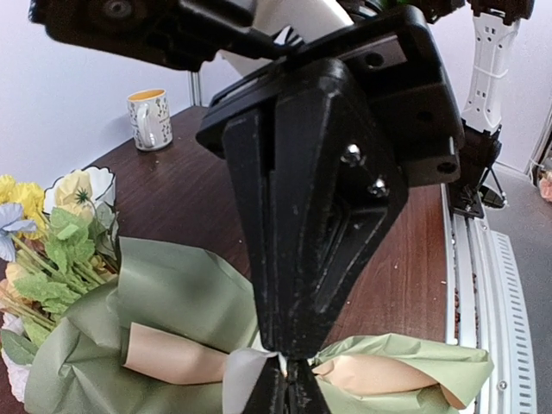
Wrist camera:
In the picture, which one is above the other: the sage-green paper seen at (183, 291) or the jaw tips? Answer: The sage-green paper seen at (183, 291).
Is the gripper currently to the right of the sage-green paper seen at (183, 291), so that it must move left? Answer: Yes.
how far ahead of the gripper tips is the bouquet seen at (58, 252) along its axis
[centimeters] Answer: ~11.0 cm.
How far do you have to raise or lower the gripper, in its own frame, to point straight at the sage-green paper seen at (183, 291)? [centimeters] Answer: 2.3 cm down.
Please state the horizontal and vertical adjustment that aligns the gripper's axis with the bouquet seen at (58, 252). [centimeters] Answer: 20.6 cm left; 2.9 cm down.
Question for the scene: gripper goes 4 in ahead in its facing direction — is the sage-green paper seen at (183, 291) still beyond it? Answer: No.
